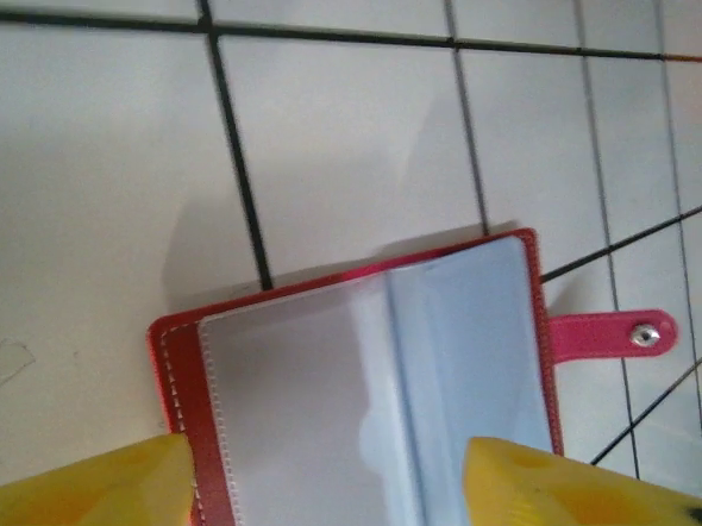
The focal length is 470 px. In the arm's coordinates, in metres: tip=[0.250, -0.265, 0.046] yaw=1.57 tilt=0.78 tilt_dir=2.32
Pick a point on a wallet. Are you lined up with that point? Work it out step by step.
Wallet: at (327, 399)
Where the gripper would land if lowered vertically: (255, 427)
Offset right in the picture ≈ 0.022 m
Offset up in the picture ≈ 0.004 m
Picture right, in the arm's axes = (cos(yaw), sin(yaw)) = (cos(1.57), sin(1.57)) = (0.001, 1.000)
Picture up, in the arm's axes = (-sin(yaw), cos(yaw)) = (-1.000, 0.001)
Move = offset right × picture right + offset up × picture up = 0.022 × (0.001, 1.000) + 0.004 × (-1.000, 0.001) = (-0.004, 0.022) m
New position = tip + move = (0.250, -0.265) + (-0.004, 0.022) = (0.246, -0.243) m
Length of the move = √((-0.004)² + 0.022²) = 0.022 m
Lined up (within 0.02 m)? 0.022 ≥ 0.02, so no
